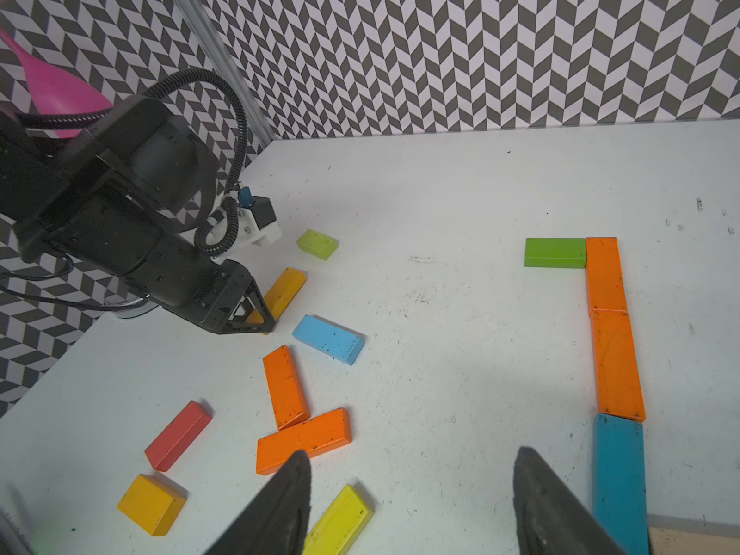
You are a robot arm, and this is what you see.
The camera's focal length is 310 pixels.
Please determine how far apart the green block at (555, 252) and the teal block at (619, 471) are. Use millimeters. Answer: 191
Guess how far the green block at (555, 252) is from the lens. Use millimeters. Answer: 314
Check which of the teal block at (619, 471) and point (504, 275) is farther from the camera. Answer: point (504, 275)
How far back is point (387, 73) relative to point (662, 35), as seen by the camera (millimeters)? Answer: 186
